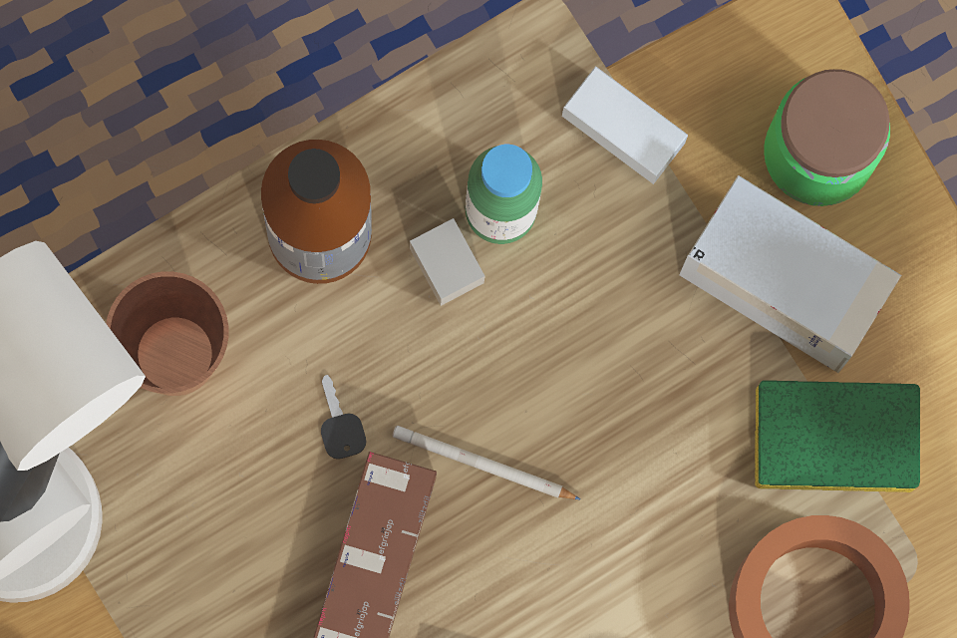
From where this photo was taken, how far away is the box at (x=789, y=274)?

228 centimetres

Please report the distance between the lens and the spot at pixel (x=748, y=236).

228 centimetres

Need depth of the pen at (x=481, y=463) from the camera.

232 centimetres

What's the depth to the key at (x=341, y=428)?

233 centimetres

